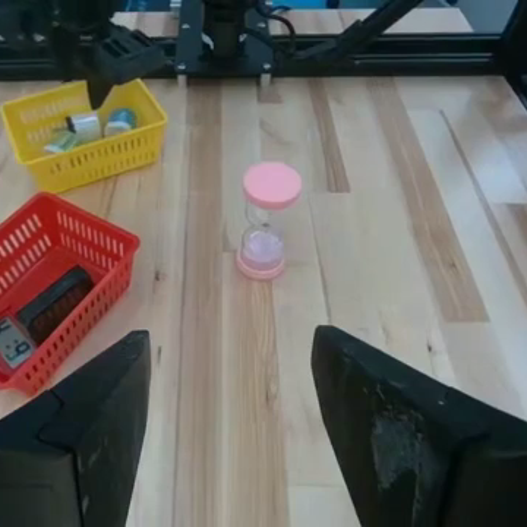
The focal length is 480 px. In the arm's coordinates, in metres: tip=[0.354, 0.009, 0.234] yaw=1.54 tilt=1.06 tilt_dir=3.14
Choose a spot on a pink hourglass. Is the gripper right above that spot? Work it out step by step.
Pink hourglass: at (273, 180)
Spot straight below the gripper: below the picture
Gap right in the picture ≈ 0.041 m
Gap up in the picture ≈ 0.225 m
Picture right, in the arm's axes = (cos(yaw), sin(yaw)) = (cos(1.54), sin(1.54)) = (0.031, 1.000)
Picture up, in the arm's axes = (-sin(yaw), cos(yaw)) = (-1.000, 0.031)
Move = gap right × picture right + gap up × picture up = 0.041 × (0.031, 1.000) + 0.225 × (-1.000, 0.031) = (-0.224, 0.048) m
New position = tip + move = (0.354, 0.009) + (-0.224, 0.048) = (0.130, 0.057) m
Distance to move = √((-0.224)² + 0.048²) = 0.229 m
Lined up (within 0.02 m)? 0.229 ≥ 0.02, so no
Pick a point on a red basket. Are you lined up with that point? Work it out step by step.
Red basket: at (51, 239)
Spot straight below the gripper: below the picture
Gap right in the picture ≈ -0.155 m
Gap up in the picture ≈ 0.250 m
Picture right, in the arm's axes = (cos(yaw), sin(yaw)) = (cos(1.54), sin(1.54)) = (0.031, 1.000)
Picture up, in the arm's axes = (-sin(yaw), cos(yaw)) = (-1.000, 0.031)
Move = gap right × picture right + gap up × picture up = -0.155 × (0.031, 1.000) + 0.250 × (-1.000, 0.031) = (-0.255, -0.147) m
New position = tip + move = (0.354, 0.009) + (-0.255, -0.147) = (0.099, -0.138) m
Distance to move = √((-0.255)² + (-0.147)²) = 0.294 m
Lined up (within 0.02 m)? 0.294 ≥ 0.02, so no
